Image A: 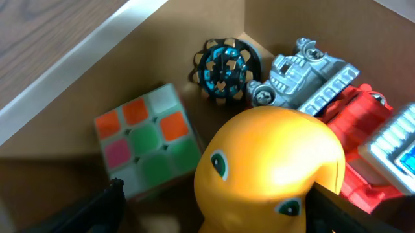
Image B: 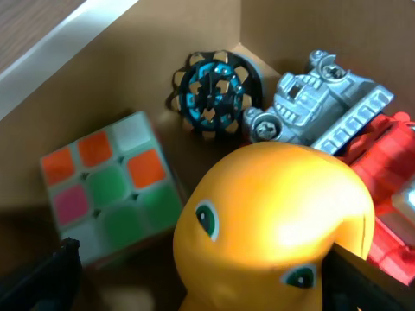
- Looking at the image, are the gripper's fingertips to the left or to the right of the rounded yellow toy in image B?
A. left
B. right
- A.
